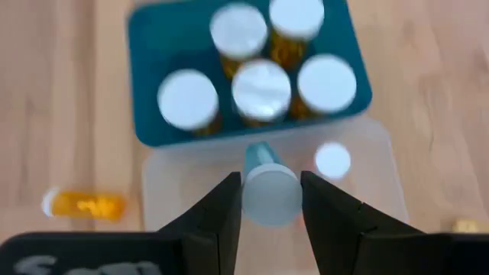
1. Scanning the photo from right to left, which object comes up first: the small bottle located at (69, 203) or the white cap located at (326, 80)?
the white cap
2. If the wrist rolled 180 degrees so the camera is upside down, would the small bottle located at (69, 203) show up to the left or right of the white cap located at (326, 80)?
right
